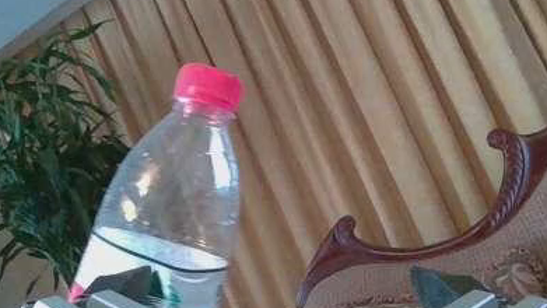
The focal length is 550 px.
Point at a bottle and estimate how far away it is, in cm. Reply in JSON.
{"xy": [165, 207], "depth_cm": 24.1}
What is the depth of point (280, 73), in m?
2.461
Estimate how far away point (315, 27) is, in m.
2.385
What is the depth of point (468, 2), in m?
2.081
